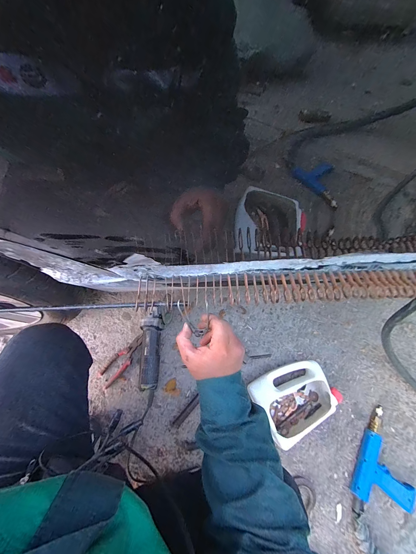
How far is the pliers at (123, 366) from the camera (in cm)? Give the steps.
Edges: (141, 343), (103, 386)
True size across the line of sight ≈ 18.0 cm
Size in pixels = √((141 − 103)² + (386 − 343)²) = 57 px
Focal length ≈ 230 px
Depth = focal length × true size / size in pixels = 230 × 18.0 / 57 = 72.6 cm
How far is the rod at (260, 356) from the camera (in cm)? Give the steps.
Edges: (249, 358), (271, 355)
True size across the line of sight ≈ 7.5 cm
Size in pixels = √((271 − 249)² + (358 − 355)²) = 22 px
Depth = focal length × true size / size in pixels = 230 × 7.5 / 22 = 78.4 cm
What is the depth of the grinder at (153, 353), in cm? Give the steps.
Edges: (157, 305), (142, 390)
True size across the line of sight ≈ 27.0 cm
Size in pixels = √((157 − 142)² + (390 − 305)²) = 86 px
Depth = focal length × true size / size in pixels = 230 × 27.0 / 86 = 72.2 cm
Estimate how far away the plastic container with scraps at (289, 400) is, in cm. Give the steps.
Edges: (273, 439), (338, 391)
True size across the line of sight ≈ 24.0 cm
Size in pixels = √((338 − 273)² + (439 − 391)²) = 81 px
Depth = focal length × true size / size in pixels = 230 × 24.0 / 81 = 68.1 cm
